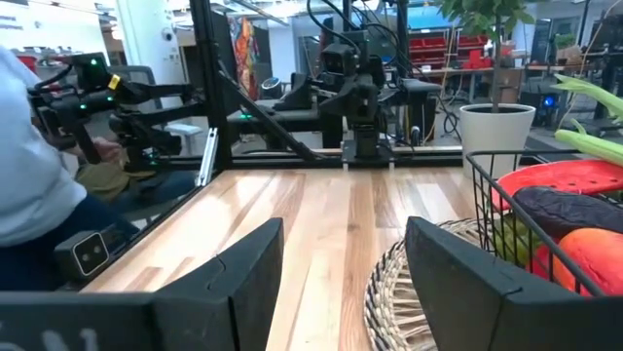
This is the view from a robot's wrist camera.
Lining my fingers up with the eggplant located at x=564, y=211 takes a sideways move of 212 mm to the right.
The range from the camera to the eggplant located at x=564, y=211 is 278 mm.
